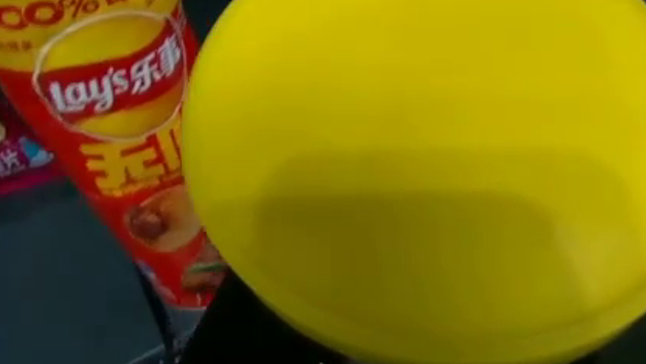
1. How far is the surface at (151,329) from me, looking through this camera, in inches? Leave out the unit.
11.4
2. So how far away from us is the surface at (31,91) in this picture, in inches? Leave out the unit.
6.4
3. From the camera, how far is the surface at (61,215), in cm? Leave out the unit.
34.8
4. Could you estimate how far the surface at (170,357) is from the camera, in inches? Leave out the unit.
11.1
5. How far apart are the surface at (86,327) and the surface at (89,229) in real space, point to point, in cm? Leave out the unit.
6.9
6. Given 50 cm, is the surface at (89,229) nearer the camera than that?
Yes.
